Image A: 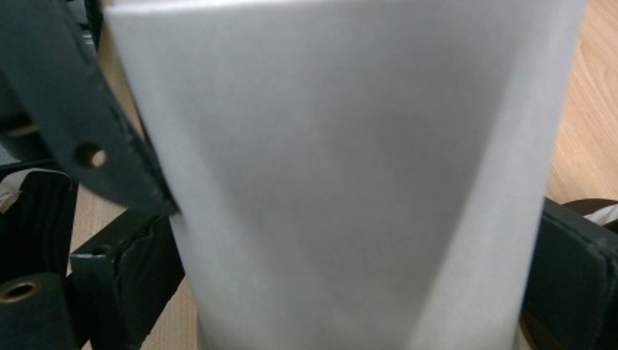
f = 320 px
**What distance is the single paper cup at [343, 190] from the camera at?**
2.0 in

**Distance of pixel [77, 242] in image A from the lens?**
6.1 in

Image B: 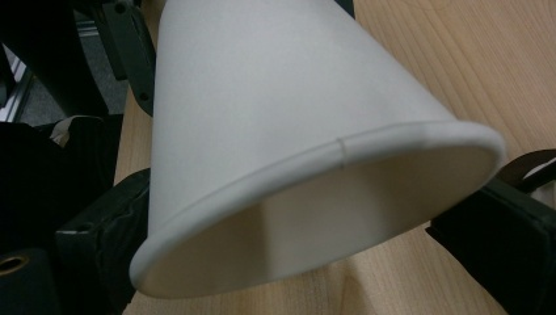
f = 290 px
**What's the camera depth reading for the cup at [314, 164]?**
1.6 in

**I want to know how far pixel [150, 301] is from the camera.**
5.7 in

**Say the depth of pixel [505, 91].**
8.0 in

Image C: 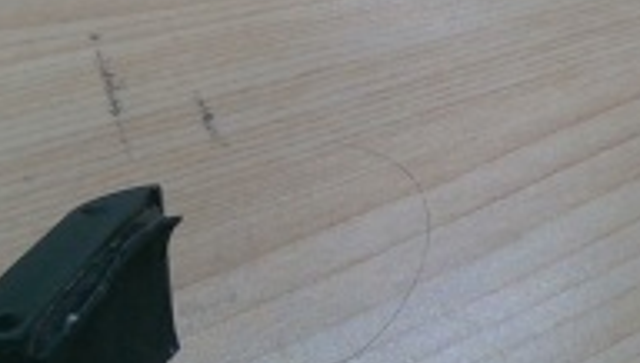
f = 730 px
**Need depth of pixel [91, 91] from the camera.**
7.4 in

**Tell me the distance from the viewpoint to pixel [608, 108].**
7.6 in

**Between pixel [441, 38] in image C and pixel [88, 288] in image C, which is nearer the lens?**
pixel [88, 288] in image C

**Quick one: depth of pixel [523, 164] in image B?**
6.5 in

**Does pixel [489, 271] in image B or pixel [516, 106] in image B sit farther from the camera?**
pixel [516, 106] in image B

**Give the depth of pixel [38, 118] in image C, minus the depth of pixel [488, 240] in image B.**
4.6 in

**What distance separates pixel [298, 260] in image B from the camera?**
3.7 in

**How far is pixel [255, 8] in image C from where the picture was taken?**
8.1 in

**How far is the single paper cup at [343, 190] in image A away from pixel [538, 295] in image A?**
2.3 in

